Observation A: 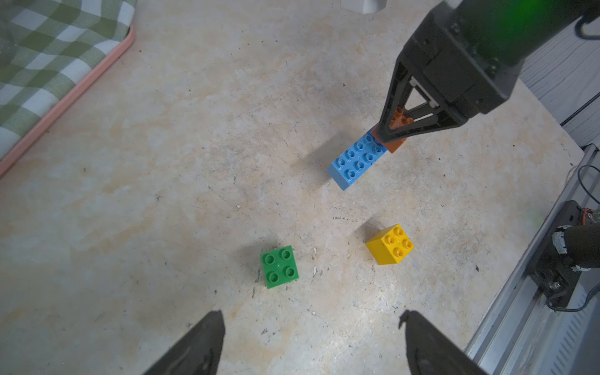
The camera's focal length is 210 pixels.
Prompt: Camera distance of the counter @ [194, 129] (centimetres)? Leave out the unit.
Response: 26.0

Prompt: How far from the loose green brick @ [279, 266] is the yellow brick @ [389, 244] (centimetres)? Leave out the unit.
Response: 12.3

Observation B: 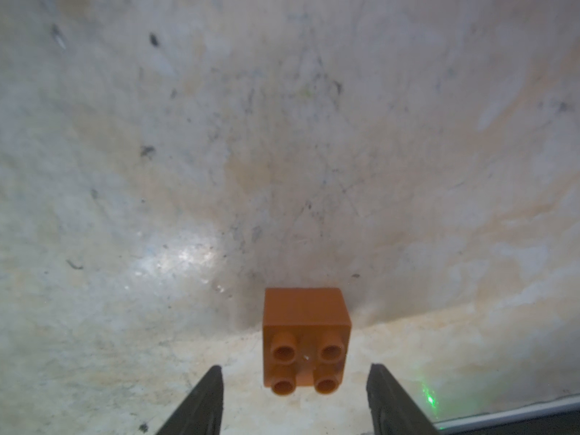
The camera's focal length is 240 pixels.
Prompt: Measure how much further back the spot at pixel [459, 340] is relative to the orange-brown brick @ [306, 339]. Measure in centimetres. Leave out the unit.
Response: 2.7

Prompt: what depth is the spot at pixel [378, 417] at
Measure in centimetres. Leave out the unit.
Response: 7.8

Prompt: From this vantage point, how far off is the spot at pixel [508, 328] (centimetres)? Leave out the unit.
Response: 11.0

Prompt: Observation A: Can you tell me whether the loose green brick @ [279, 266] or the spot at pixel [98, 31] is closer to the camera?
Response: loose green brick @ [279, 266]

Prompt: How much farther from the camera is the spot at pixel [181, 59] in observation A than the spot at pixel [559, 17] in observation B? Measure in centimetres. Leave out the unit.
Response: 21.6

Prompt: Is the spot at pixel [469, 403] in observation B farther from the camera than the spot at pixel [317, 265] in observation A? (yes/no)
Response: no

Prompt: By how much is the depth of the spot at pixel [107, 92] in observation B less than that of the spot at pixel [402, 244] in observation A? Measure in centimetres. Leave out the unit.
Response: 17.0

